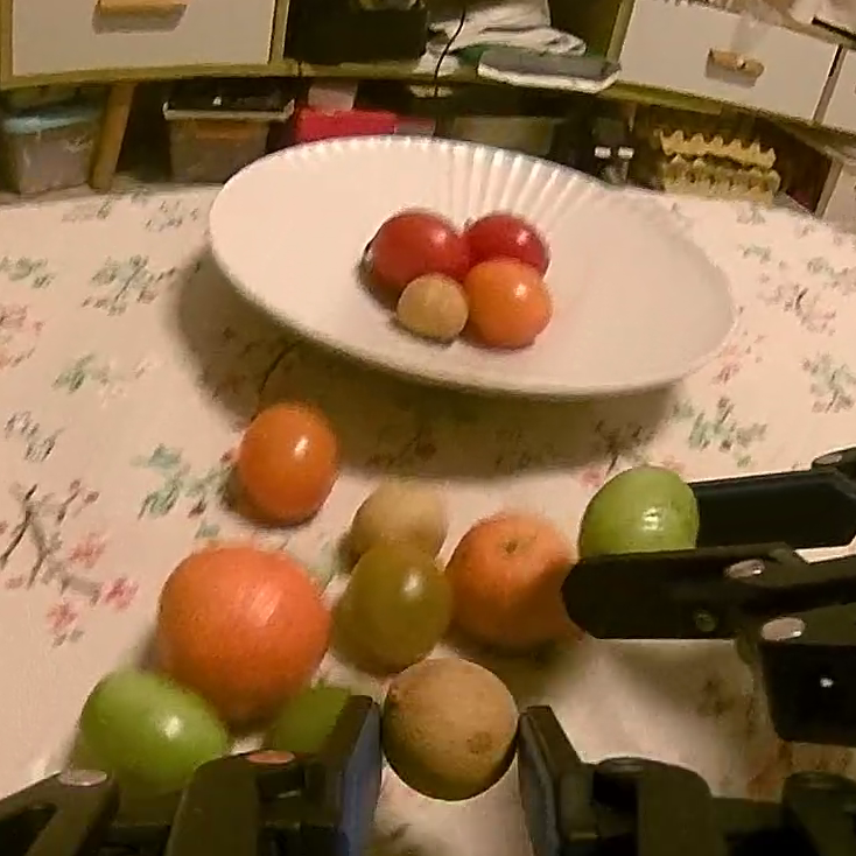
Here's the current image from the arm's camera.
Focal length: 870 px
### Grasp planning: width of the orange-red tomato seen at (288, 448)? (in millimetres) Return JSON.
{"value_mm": 30}

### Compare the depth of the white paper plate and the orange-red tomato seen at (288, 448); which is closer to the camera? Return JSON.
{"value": "orange-red tomato"}

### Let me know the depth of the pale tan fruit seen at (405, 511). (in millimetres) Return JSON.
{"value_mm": 239}

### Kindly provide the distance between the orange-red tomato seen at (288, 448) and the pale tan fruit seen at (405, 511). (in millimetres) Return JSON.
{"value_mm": 39}

